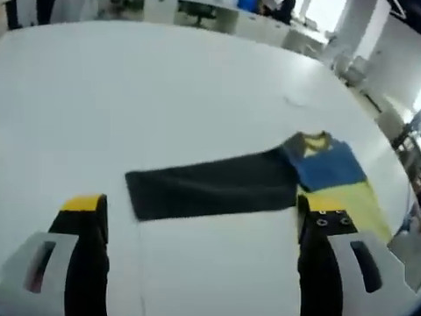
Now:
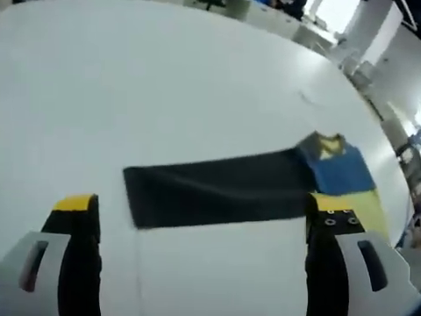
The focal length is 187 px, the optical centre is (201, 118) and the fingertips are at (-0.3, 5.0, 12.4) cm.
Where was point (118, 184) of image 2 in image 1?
[121, 187]
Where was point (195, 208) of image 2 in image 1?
[190, 203]
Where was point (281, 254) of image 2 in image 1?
[272, 243]
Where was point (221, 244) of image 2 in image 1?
[216, 233]
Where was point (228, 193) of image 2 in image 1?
[219, 189]
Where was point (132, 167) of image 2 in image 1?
[133, 172]
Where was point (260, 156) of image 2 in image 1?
[246, 157]
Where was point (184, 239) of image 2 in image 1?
[182, 229]
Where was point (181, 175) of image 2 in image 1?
[178, 177]
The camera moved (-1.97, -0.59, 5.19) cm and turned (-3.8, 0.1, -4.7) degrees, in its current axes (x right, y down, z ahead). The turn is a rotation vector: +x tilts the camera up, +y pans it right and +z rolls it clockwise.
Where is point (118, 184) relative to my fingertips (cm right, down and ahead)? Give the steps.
Same point in image 1: (121, 187)
Lens distortion: large, but it mostly cancels out here
Without the rotation = (121, 187) rotated by (3.8, -0.1, 4.7) degrees = (117, 167)
Shift in y = 167 - 184 = -17 px
Pixels from centre = 167 - 118 = 49 px
Depth = (focal length · move down - pixels from centre · move ahead) / shift = (187 · (-0.59) - 49 · 5.19) / (-17) = (-110.33 - 254.31) / (-17) = -364.64 / (-17) = 21.4 cm
Right of the camera ≈ -10.7 cm
Down from the camera ≈ 8.6 cm
Offset = (right, down, depth) - fingertips = (-10.7, 8.6, 21.4) - (-0.3, 5.0, 12.4) = (-10.4, 3.6, 9.0) cm
Between the fingers? no
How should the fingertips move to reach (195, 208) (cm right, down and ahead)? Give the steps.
Same point in image 1: (190, 203)
Lens distortion: small
Without the rotation = (190, 203) rotated by (3.8, -0.1, 4.7) degrees = (184, 187)
Shift in y = 187 - 208 = -21 px
Pixels from centre = 187 - 118 = 69 px
Depth = (focal length · move down - pixels from centre · move ahead) / shift = (187 · (-0.59) - 69 · 5.19) / (-21) = (-110.33 - 358.11) / (-21) = -468.44 / (-21) = 22.3 cm
Right of the camera ≈ -0.8 cm
Down from the camera ≈ 11.8 cm
Offset = (right, down, depth) - fingertips = (-0.8, 11.8, 22.3) - (-0.3, 5.0, 12.4) = (-0.5, 6.8, 9.9) cm
Between the fingers? no
